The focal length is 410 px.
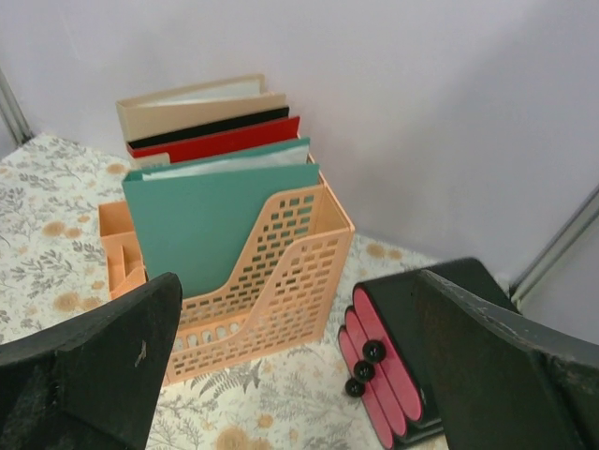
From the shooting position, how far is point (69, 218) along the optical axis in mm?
803

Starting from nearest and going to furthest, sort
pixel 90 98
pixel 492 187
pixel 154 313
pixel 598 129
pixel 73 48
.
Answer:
1. pixel 154 313
2. pixel 598 129
3. pixel 492 187
4. pixel 73 48
5. pixel 90 98

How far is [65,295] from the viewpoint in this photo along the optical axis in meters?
0.687

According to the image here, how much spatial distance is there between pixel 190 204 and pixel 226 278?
17.5 cm

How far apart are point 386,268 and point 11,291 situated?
676 millimetres

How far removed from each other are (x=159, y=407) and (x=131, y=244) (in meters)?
0.270

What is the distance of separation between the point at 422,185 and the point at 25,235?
75.4 cm

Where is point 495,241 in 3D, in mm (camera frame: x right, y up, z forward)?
(381, -32, 783)

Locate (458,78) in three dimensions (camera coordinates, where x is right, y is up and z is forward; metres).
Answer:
(0.234, 0.216, 0.596)

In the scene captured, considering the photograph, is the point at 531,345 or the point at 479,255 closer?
the point at 531,345

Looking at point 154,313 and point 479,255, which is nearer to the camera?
point 154,313

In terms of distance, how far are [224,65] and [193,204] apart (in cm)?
32.4

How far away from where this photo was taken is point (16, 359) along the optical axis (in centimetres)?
7.0

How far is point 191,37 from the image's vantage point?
2.244 ft

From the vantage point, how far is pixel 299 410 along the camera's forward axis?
598 millimetres

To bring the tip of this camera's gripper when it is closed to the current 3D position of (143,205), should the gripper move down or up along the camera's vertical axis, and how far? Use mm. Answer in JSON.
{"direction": "up", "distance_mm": 43}

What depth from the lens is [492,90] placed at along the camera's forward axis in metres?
0.593

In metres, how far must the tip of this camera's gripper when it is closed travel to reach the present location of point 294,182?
0.374

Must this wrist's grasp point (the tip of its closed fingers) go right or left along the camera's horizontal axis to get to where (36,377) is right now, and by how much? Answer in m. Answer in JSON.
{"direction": "left", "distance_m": 0.043}

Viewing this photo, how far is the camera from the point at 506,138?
635mm

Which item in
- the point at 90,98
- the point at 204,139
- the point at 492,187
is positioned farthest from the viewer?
the point at 90,98

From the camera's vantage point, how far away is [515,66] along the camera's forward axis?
1.841ft

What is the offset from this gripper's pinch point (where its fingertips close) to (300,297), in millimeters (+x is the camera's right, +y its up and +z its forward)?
(3, -80, 411)

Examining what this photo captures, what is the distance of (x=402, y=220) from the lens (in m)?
0.819

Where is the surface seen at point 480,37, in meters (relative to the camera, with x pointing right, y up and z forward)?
(0.247, 0.255, 0.552)

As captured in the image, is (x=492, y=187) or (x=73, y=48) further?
(x=73, y=48)

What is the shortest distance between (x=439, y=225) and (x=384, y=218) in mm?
109
